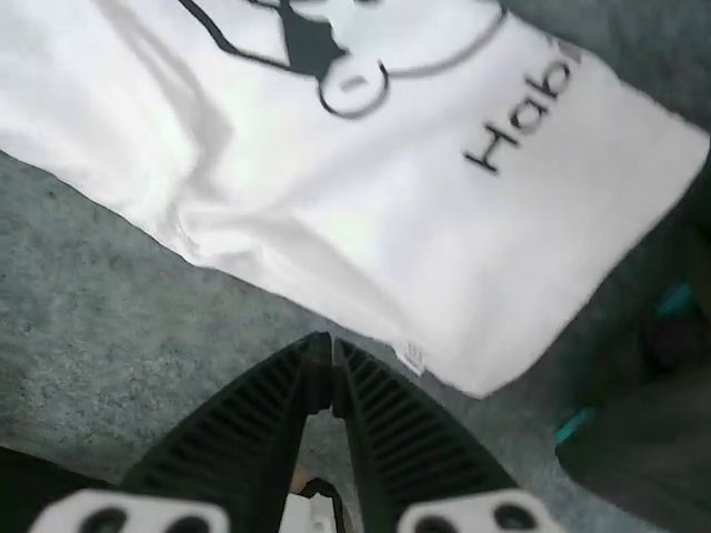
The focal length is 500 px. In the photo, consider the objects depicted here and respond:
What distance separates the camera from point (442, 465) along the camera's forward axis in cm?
8.8

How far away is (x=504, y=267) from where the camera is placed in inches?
8.92

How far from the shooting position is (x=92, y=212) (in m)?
0.218

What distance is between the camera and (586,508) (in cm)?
28.3

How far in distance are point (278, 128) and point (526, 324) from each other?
0.463ft

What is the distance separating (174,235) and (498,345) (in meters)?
0.154

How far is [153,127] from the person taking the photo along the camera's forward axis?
205mm

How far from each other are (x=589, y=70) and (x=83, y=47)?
19.7 cm

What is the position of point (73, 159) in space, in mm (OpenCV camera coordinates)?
(-122, -45, 209)

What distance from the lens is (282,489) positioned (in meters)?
0.098

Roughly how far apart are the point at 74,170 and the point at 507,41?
182 mm

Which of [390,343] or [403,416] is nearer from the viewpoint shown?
[403,416]

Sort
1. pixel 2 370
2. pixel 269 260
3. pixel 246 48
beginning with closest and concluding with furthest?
pixel 246 48, pixel 269 260, pixel 2 370

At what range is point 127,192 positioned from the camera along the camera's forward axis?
0.702 feet

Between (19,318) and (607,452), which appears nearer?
(607,452)

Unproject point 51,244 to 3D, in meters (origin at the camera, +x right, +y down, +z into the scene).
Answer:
(-0.140, -0.010, 0.223)

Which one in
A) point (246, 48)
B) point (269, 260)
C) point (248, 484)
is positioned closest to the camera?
point (248, 484)

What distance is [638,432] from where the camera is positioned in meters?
0.204

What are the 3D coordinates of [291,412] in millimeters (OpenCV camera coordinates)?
(-16, 30, 104)

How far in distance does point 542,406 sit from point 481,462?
187 millimetres

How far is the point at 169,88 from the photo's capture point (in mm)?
199

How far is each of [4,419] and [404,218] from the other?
228 mm
